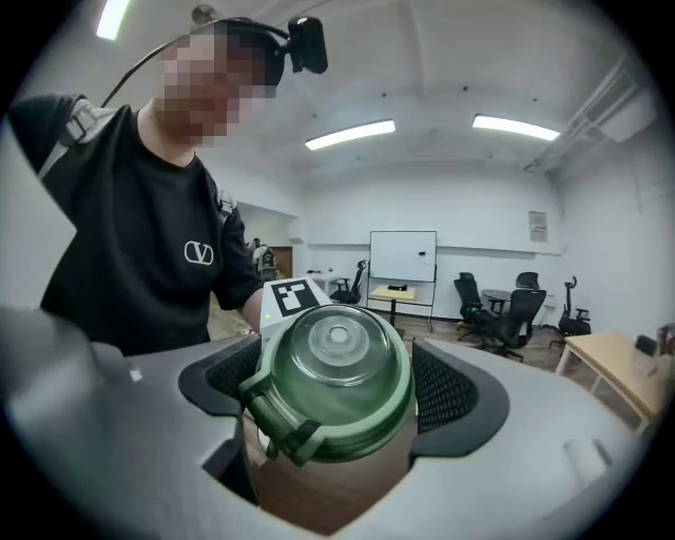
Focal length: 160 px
Looking through the camera, point column 243, row 151 is about 7.6 feet away.
Point column 249, row 182 and point column 387, row 247 sit about 9.4 feet from each other.
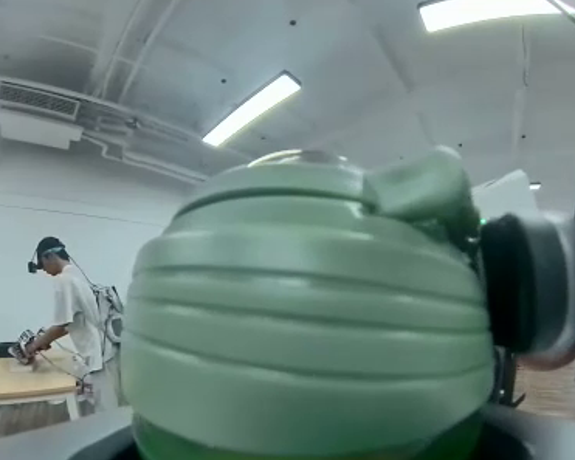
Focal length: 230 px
Looking through the camera, point column 281, row 95 is about 6.1 feet away.
Point column 95, row 268 and point column 473, row 178 sit about 21.8 feet from each other.
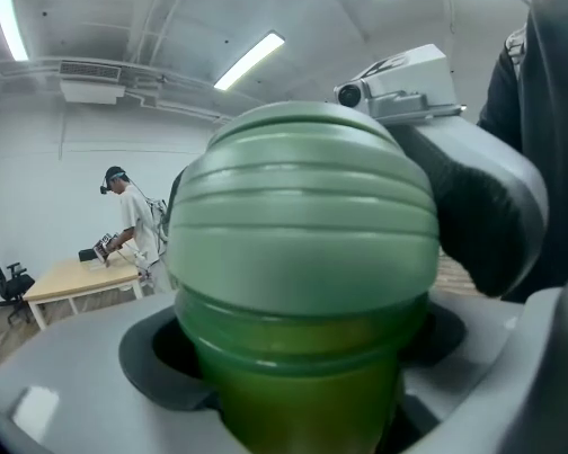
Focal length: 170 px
Looking through the camera, point column 328, row 53 is about 6.5 feet away.
Point column 383, row 58 and point column 328, row 53 sit about 3.6 feet from each other.
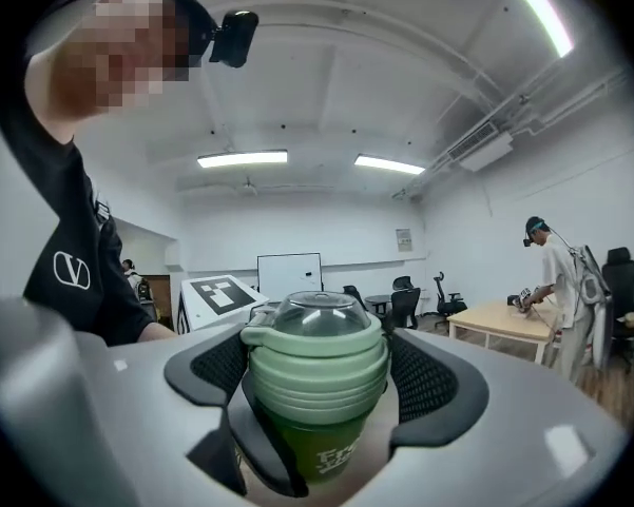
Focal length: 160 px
Looking through the camera, point column 335, row 154 is about 8.5 feet away.
Point column 268, row 110 and point column 424, row 177 sit about 10.5 feet from each other.
